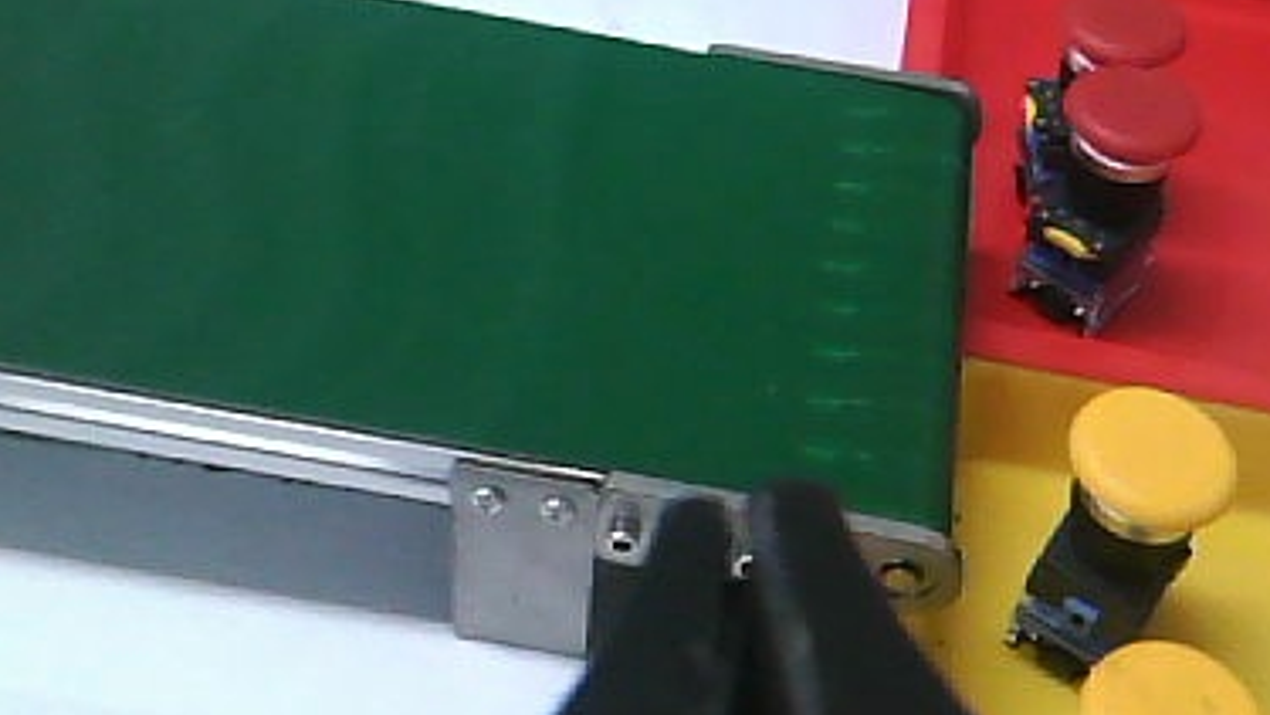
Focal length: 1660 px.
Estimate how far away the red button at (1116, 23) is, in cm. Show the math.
Actual span ≈ 3.5 cm
Edge pixels: (1065, 23), (1183, 23)
Apparent span = 1183 − 1065 = 118 px
Distance from the camera = focal length × actual span ÷ apparent span = 1660 × 3.5 ÷ 118 = 49.2 cm
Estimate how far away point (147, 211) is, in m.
0.406
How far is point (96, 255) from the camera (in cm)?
39.4
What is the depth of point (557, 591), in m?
0.391
